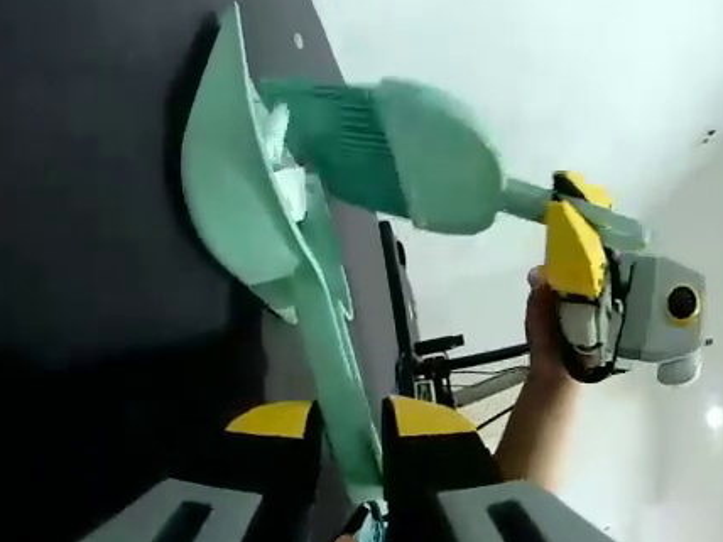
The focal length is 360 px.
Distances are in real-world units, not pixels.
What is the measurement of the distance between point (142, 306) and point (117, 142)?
0.045 m

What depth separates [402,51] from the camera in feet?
2.019

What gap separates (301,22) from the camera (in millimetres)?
341

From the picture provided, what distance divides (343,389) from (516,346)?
983 millimetres

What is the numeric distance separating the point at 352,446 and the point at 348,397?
0.017m

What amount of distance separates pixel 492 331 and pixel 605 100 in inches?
70.08

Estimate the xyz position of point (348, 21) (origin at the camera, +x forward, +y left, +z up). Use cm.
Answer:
(53.1, 1.9, 44.8)

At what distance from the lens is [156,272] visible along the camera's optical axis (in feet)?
0.294

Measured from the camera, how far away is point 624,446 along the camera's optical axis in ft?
6.014

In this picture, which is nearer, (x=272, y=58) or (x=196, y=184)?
(x=196, y=184)

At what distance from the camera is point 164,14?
0.092 metres

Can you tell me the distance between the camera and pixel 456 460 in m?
0.077

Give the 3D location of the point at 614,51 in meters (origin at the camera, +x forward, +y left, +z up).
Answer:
(0.586, -0.631, 0.515)

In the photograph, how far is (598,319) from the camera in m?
0.188

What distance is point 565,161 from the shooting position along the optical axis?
1084 mm

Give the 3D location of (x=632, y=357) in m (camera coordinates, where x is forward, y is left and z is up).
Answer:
(0.193, -0.190, -0.065)

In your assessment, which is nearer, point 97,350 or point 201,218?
point 97,350

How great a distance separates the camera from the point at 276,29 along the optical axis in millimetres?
235

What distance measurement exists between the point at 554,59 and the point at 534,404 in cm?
75.4

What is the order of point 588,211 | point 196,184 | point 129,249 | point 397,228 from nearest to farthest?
1. point 129,249
2. point 196,184
3. point 588,211
4. point 397,228

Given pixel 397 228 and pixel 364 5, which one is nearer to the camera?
pixel 364 5

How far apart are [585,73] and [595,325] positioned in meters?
0.828

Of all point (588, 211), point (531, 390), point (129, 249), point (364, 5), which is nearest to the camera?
point (129, 249)
